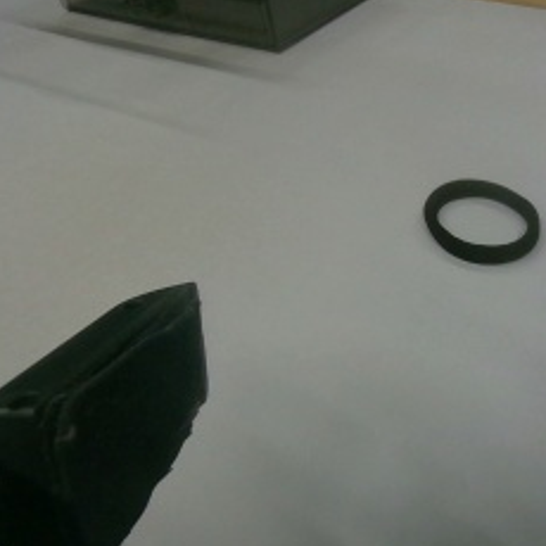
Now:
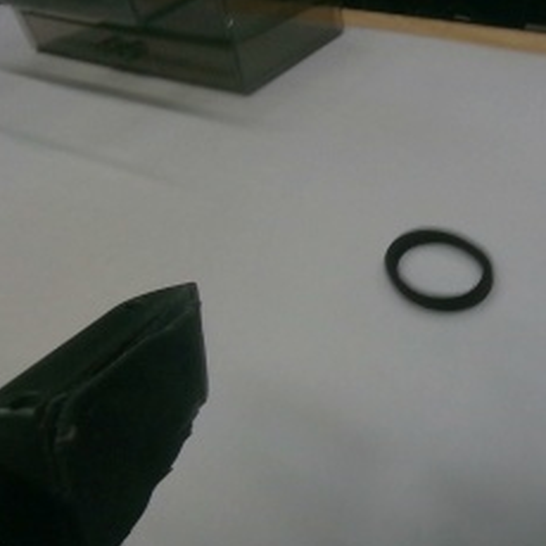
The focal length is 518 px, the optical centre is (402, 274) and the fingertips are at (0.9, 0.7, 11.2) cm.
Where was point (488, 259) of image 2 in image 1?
[533, 214]
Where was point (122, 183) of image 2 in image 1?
[152, 136]
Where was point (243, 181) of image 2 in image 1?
[276, 134]
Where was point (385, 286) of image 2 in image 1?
[423, 236]
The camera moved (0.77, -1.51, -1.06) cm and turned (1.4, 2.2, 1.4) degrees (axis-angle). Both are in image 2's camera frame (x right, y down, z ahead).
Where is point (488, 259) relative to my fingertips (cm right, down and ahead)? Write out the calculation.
Same point in image 1: (533, 214)
Lens distortion: small
With the camera's turn undone = (533, 214) rotated by (-1.4, -2.2, -1.4) degrees = (510, 224)
Shift in y = 224 - 259 = -35 px
Pixels from centre = 224 - 274 = -50 px
Depth = (focal length · move down - pixels from centre · move ahead) / shift = (518 · (-1.51) - (-50) · (-1.06)) / (-35) = (-782.18 - 53) / (-35) = -835.18 / (-35) = 23.9 cm
Right of the camera = (x - centre x) · depth / focal length = (488 - 402) · 23.9 / 518 = 4.0 cm
Down from the camera = (y - centre y) · depth / focal length = (259 - 274) · 23.9 / 518 = -0.7 cm
Offset = (right, down, depth) - fingertips = (4.0, -0.7, 23.9) - (0.9, 0.7, 11.2) = (3.1, -1.4, 12.7) cm
Between the fingers? no
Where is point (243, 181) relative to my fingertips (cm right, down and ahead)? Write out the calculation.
Same point in image 1: (276, 134)
Lens distortion: small
With the camera's turn undone = (276, 134) rotated by (-1.4, -2.2, -1.4) degrees = (252, 150)
Shift in y = 150 - 181 = -31 px
Pixels from centre = 150 - 274 = -124 px
Depth = (focal length · move down - pixels from centre · move ahead) / shift = (518 · (-1.51) - (-124) · (-1.06)) / (-31) = (-782.18 - 131.44) / (-31) = -913.62 / (-31) = 29.5 cm
Right of the camera = (x - centre x) · depth / focal length = (243 - 402) · 29.5 / 518 = -9.1 cm
Down from the camera = (y - centre y) · depth / focal length = (181 - 274) · 29.5 / 518 = -5.3 cm
Offset = (right, down, depth) - fingertips = (-9.1, -5.3, 29.5) - (0.9, 0.7, 11.2) = (-10.0, -6.0, 18.3) cm
Between the fingers? no
